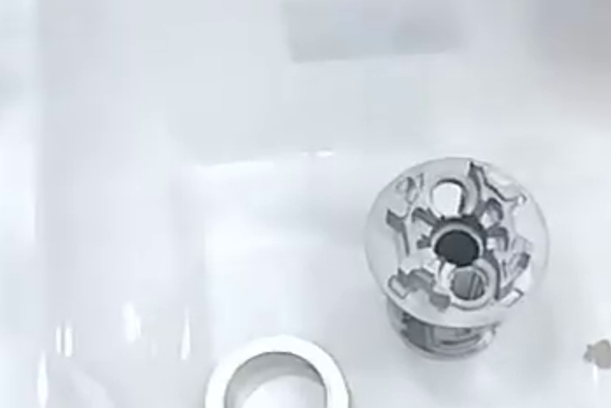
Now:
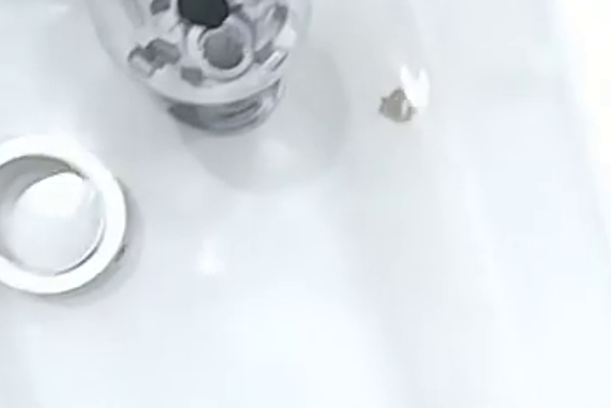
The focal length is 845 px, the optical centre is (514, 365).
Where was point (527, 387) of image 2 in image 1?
out of view
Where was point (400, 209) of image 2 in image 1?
out of view
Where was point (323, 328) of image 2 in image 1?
out of view
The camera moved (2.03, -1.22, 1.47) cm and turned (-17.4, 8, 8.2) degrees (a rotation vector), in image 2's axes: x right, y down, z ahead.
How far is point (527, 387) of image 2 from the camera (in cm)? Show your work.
In image 1: out of view, so can't triangulate
Estimated depth ≈ 29.9 cm
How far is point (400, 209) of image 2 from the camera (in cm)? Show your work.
In image 1: out of view, so can't triangulate
Estimated depth ≈ 29.1 cm
